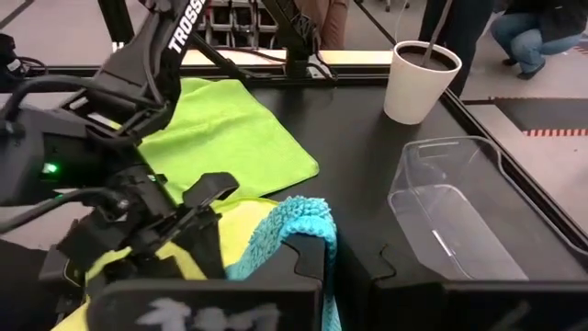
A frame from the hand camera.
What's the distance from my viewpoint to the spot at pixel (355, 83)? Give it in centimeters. 73.4 centimeters
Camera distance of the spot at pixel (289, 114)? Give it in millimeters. 628 millimeters
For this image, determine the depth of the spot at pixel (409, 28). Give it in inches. 119.8 inches
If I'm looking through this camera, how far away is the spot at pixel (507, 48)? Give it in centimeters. 262.0 centimeters
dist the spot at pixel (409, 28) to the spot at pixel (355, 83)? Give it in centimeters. 280.9 centimeters
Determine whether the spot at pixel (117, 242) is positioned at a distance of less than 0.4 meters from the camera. yep
